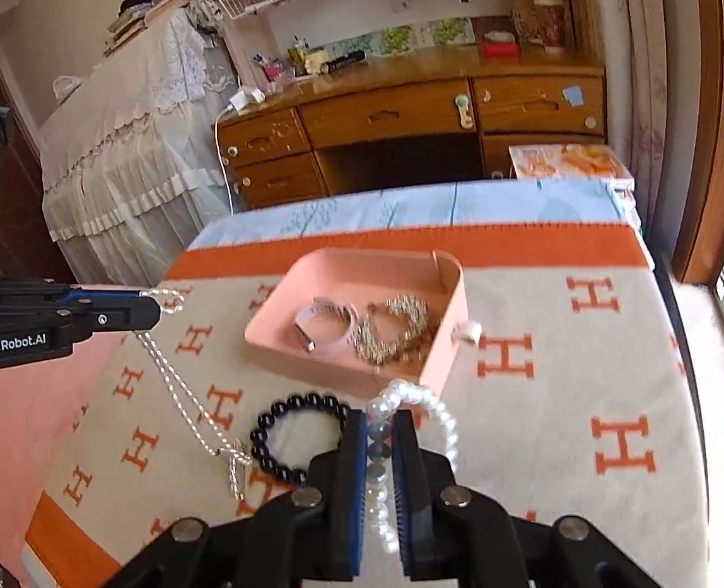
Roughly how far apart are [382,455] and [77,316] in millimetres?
147

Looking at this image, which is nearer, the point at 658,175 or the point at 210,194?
the point at 658,175

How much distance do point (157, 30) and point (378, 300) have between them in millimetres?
1456

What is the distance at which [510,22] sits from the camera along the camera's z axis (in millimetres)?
1045

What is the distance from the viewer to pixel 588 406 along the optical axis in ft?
0.79

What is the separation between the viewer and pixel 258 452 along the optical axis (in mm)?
285

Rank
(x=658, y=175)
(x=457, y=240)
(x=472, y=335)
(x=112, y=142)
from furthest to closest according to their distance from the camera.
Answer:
1. (x=112, y=142)
2. (x=658, y=175)
3. (x=457, y=240)
4. (x=472, y=335)

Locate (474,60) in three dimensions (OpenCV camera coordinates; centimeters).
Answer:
(30.0, -65.1, 89.1)

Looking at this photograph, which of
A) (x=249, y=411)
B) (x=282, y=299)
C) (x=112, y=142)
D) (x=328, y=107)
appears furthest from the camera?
(x=112, y=142)

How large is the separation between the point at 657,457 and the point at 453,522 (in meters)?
0.23

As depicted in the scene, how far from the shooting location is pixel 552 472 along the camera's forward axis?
217mm

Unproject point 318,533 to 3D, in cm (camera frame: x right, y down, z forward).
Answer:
(-1.0, 5.1, 7.1)

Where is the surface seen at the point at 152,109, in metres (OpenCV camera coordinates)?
(-0.783, -0.702, 1.173)

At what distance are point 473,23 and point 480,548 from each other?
152.7cm

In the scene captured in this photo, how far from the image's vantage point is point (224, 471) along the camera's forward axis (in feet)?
0.96

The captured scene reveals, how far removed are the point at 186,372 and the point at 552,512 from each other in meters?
0.38

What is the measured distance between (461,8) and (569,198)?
1.13 meters

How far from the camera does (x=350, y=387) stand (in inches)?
11.95

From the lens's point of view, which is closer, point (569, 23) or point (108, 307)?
point (108, 307)

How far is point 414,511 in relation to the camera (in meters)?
0.07

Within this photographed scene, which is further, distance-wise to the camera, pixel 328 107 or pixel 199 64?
pixel 199 64

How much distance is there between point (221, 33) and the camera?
3.694ft

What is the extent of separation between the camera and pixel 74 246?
180.4 centimetres
